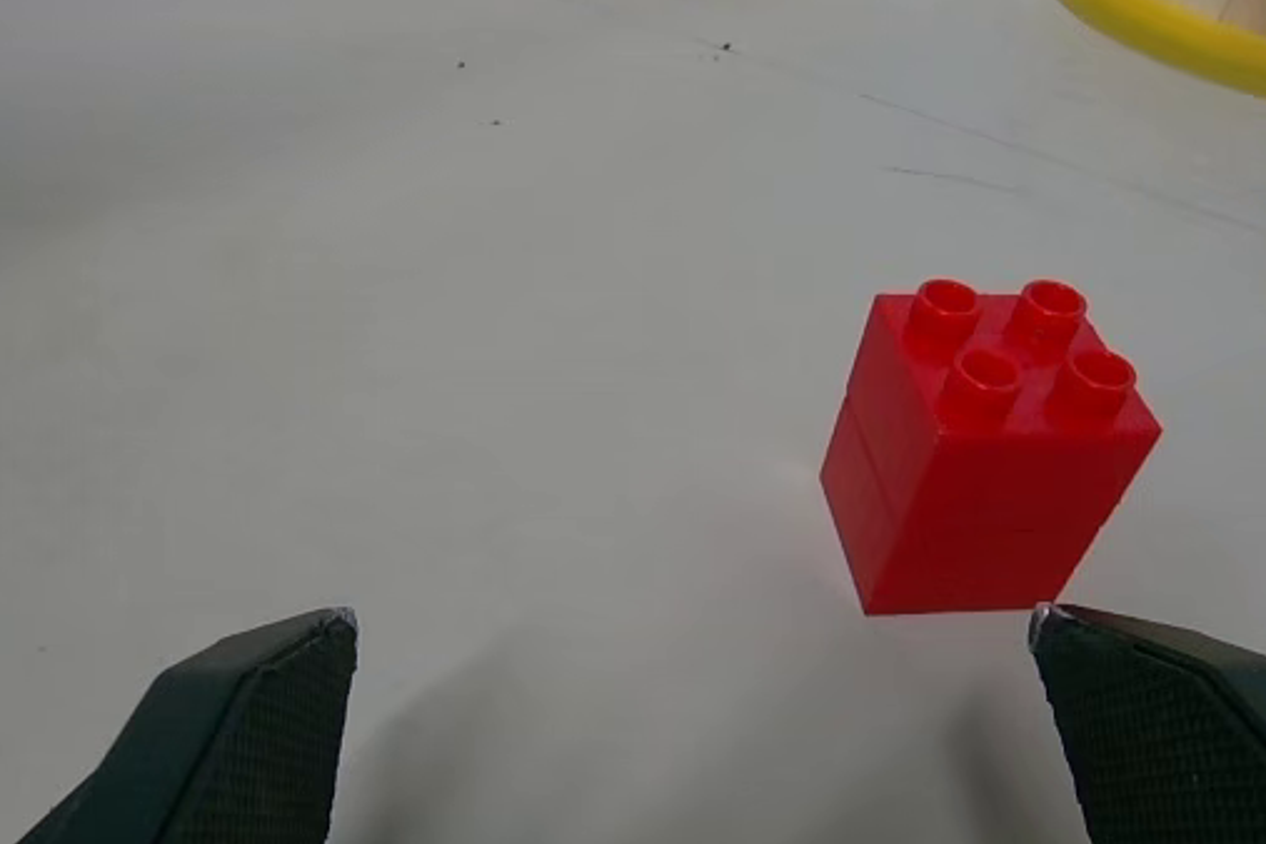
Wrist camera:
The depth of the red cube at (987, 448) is 113 millimetres.
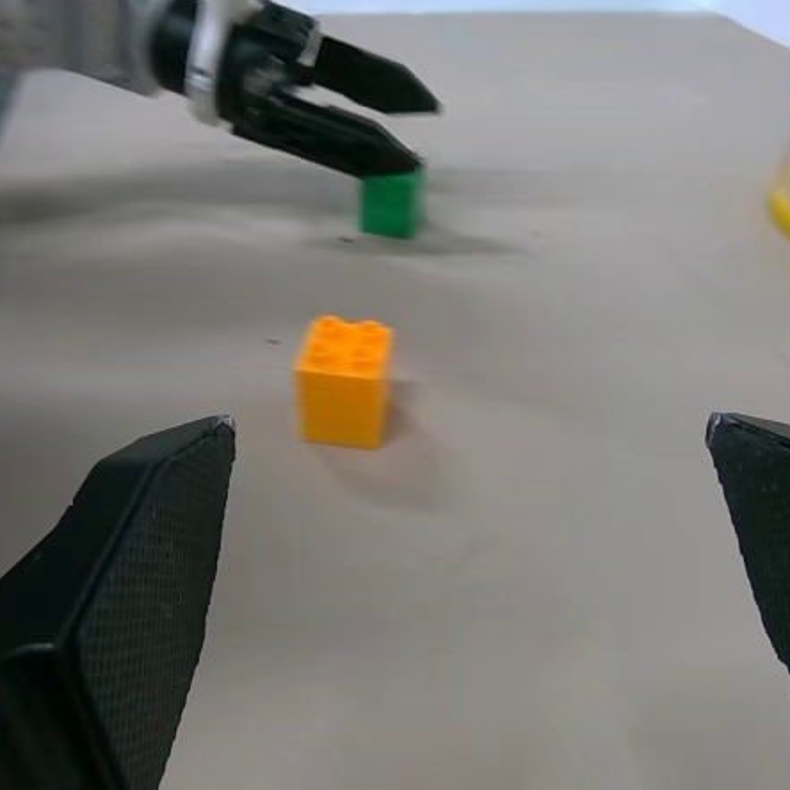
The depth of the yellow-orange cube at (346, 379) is 242 millimetres.
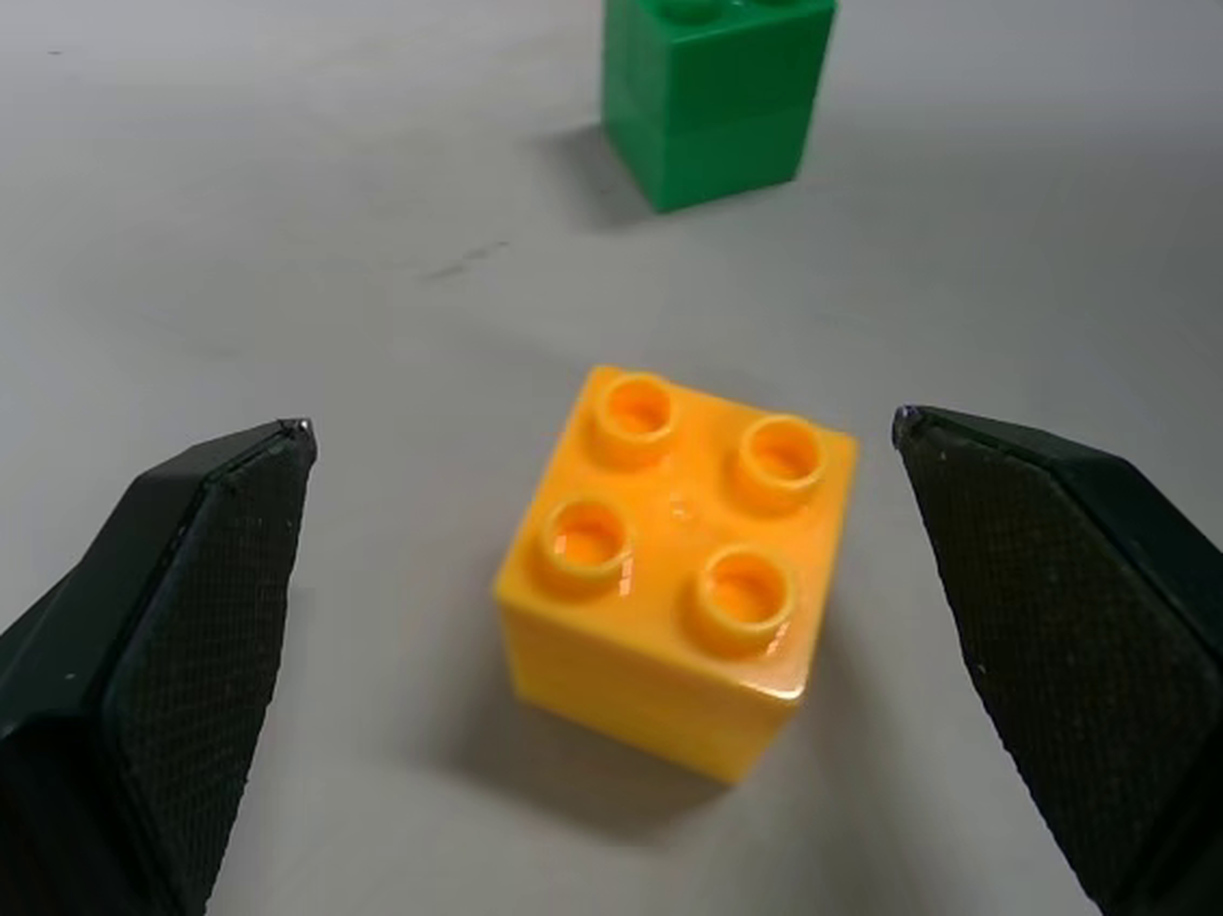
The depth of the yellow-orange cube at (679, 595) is 87 millimetres.
